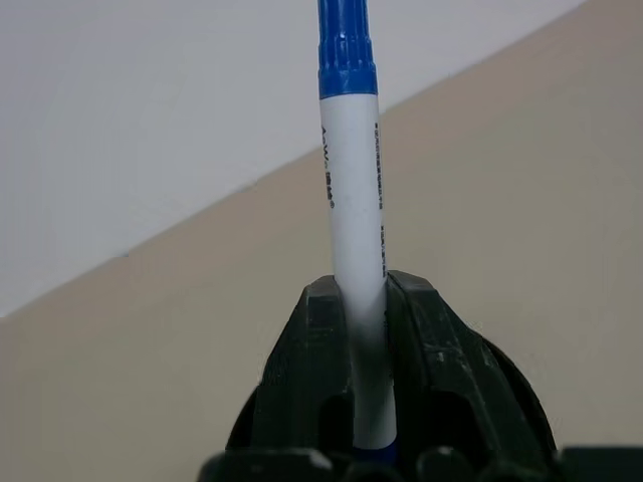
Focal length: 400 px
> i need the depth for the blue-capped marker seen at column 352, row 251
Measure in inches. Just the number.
3.5
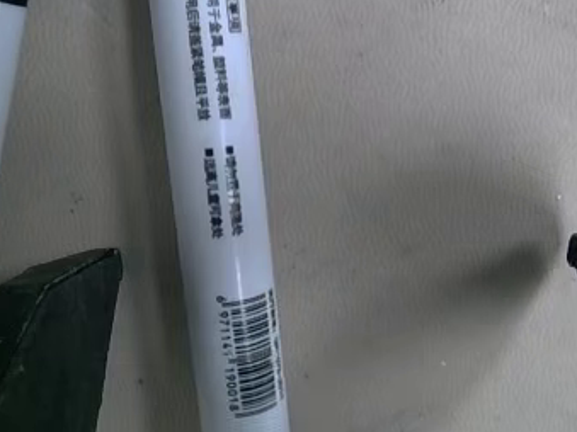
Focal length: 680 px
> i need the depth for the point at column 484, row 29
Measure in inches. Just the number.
4.1
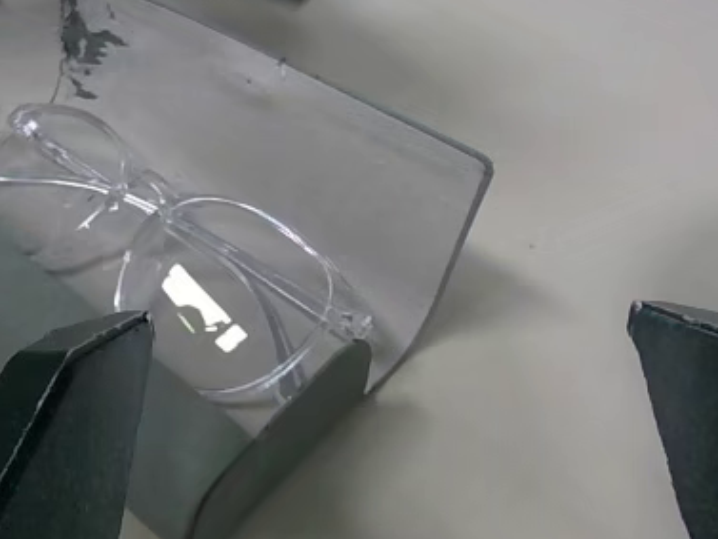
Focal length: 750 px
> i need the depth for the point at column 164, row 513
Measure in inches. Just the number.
5.1
